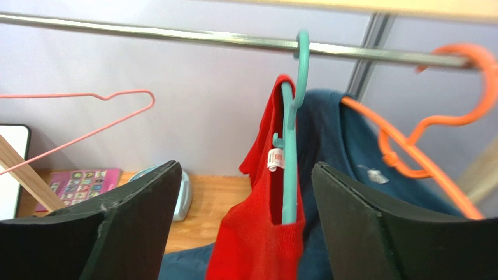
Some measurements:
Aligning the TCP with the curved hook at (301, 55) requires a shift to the right.
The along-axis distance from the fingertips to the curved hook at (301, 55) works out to 6 cm.
